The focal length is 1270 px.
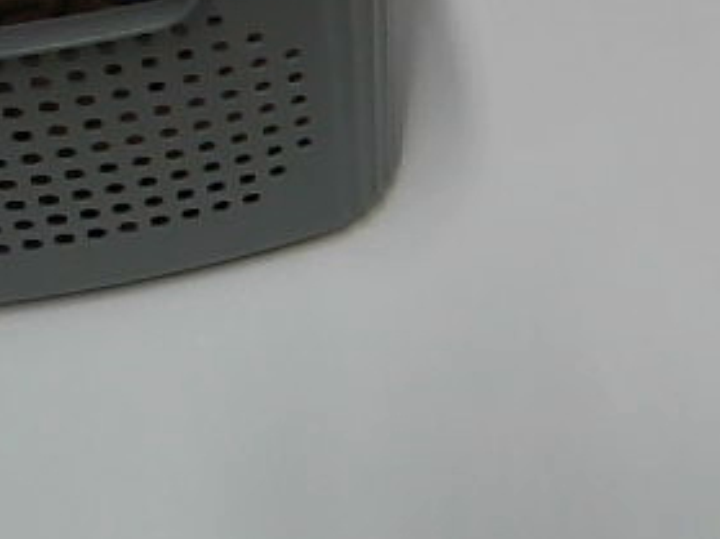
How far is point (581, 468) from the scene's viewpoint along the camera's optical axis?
401mm

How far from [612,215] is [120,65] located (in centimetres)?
19.0

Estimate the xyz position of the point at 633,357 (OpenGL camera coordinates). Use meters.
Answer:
(0.092, -0.029, -0.424)

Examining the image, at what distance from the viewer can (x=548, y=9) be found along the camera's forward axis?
1.742 feet

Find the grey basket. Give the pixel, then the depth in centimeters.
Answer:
(42, 140), 38.2 centimeters

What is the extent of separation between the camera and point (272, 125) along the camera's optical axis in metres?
0.404

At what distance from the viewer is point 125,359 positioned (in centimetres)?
43.8

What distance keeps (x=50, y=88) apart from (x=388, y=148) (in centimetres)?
14.3

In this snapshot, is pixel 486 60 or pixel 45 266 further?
pixel 486 60

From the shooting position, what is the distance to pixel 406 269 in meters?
0.453

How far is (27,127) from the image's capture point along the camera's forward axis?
14.86 inches

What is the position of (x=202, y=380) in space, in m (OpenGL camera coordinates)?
(-0.052, -0.037, -0.431)

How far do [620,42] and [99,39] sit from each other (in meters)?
0.246

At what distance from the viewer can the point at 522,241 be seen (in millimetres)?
456

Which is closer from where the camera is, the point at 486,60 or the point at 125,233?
the point at 125,233

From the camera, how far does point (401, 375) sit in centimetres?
42.6

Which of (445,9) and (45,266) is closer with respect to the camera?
(45,266)

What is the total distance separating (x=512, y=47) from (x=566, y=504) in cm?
20.6
